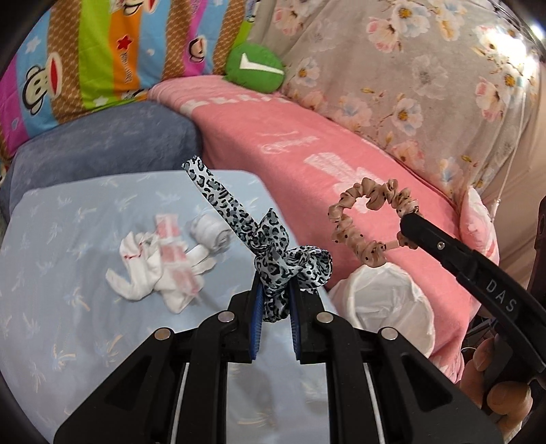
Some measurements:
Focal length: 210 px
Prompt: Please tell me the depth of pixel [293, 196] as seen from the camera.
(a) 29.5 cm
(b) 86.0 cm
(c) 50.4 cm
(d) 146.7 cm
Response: (c) 50.4 cm

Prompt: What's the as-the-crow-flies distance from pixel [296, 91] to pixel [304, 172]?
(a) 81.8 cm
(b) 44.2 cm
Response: (a) 81.8 cm

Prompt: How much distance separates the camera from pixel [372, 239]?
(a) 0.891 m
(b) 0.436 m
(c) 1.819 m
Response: (b) 0.436 m

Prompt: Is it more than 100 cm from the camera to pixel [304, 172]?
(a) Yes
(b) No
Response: (b) No

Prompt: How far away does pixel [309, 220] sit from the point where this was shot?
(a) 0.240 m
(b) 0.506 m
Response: (b) 0.506 m

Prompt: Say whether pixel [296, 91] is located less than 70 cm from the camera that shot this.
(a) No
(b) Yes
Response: (a) No

